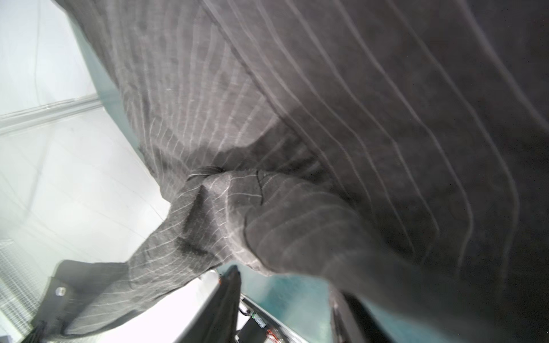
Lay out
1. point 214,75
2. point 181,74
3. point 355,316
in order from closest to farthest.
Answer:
point 355,316
point 214,75
point 181,74

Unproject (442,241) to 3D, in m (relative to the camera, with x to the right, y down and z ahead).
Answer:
(0.069, 0.029, 0.080)

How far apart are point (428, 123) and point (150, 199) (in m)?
0.787

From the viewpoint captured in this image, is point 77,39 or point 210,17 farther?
point 77,39

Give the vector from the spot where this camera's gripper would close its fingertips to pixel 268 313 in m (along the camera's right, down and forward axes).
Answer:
(-0.017, 0.239, 0.313)

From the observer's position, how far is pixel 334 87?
7.8 centimetres

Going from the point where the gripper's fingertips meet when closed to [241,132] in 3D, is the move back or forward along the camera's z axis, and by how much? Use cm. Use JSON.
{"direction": "forward", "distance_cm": 3.5}

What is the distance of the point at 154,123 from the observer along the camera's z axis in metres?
0.245

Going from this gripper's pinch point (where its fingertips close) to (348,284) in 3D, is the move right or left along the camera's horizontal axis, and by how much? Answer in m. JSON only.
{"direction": "right", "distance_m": 0.029}

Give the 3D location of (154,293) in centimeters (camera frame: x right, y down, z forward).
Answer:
(-13.1, 12.6, 20.5)

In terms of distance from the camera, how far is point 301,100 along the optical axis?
3.56 inches

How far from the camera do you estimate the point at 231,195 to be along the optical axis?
12.3 cm

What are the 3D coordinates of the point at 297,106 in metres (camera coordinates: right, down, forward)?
(0.010, -0.028, 0.094)

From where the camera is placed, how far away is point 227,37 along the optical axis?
0.315ft

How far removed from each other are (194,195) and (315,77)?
0.408 feet

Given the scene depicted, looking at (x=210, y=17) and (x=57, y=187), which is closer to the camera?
(x=210, y=17)

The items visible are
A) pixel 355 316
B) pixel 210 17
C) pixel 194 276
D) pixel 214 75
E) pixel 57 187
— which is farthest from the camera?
pixel 57 187

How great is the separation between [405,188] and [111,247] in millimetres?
796

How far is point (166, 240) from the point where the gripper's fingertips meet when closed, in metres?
0.122

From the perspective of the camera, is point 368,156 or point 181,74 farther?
point 181,74

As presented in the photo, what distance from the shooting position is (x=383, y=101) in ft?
0.227

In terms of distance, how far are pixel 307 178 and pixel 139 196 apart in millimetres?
729

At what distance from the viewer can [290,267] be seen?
91 mm

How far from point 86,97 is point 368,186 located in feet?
2.871

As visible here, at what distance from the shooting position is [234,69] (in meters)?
0.104

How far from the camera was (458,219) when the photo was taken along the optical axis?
72mm

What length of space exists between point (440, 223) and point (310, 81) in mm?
76
